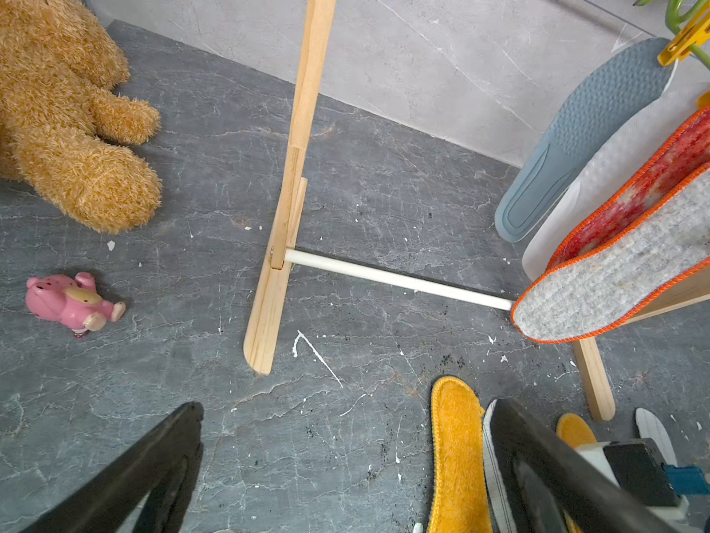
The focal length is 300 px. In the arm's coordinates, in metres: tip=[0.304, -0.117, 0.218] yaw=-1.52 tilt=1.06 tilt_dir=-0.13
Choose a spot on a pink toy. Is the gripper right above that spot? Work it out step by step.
Pink toy: at (71, 309)
Where the gripper would land: (281, 443)
Error right in the picture ≈ -0.177 m
Error up in the picture ≈ 0.084 m
Picture right, in the arm's axes = (cos(yaw), sin(yaw)) = (cos(-1.52), sin(-1.52)) = (0.051, -0.999)
Picture up, in the arm's axes = (-sin(yaw), cos(yaw)) = (0.999, 0.051)
Move = error right × picture right + error up × picture up = -0.177 × (0.051, -0.999) + 0.084 × (0.999, 0.051) = (0.075, 0.181) m
Goal = tip + move = (0.304, -0.117) + (0.075, 0.181) = (0.379, 0.064) m
Length of the move = √(0.075² + 0.181²) = 0.196 m
Lined up (within 0.02 m)? 0.196 ≥ 0.02, so no
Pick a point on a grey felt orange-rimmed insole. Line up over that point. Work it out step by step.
Grey felt orange-rimmed insole: at (643, 258)
Where the gripper would land: (281, 443)
Error right in the picture ≈ 0.277 m
Error up in the picture ≈ 0.125 m
Picture right, in the arm's axes = (cos(yaw), sin(yaw)) = (cos(-1.52), sin(-1.52)) = (0.051, -0.999)
Picture up, in the arm's axes = (-sin(yaw), cos(yaw)) = (0.999, 0.051)
Move = error right × picture right + error up × picture up = 0.277 × (0.051, -0.999) + 0.125 × (0.999, 0.051) = (0.139, -0.270) m
Goal = tip + move = (0.304, -0.117) + (0.139, -0.270) = (0.443, -0.387) m
Length of the move = √(0.139² + (-0.270)²) = 0.304 m
Lined up before moving (within 0.02 m)? 0.304 ≥ 0.02, so no
